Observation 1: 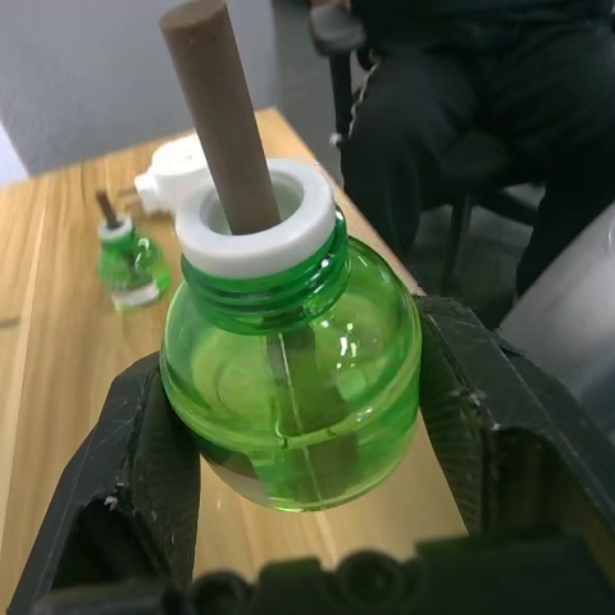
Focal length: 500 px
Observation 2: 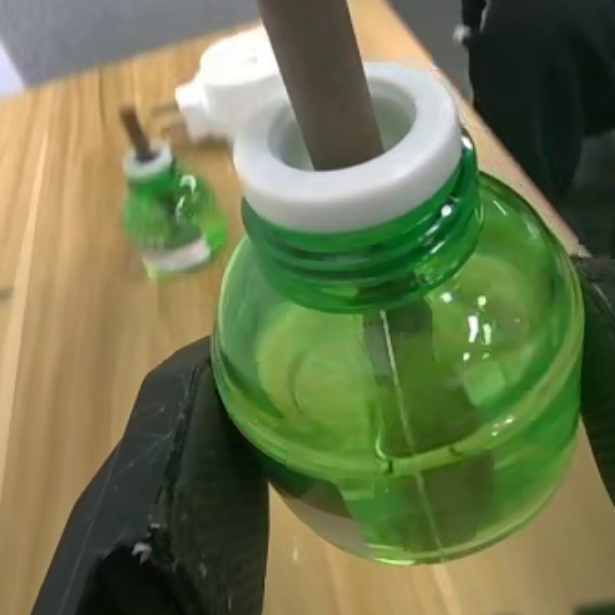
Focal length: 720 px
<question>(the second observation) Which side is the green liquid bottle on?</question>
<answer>Left</answer>
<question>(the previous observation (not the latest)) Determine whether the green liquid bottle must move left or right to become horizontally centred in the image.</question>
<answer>Right</answer>
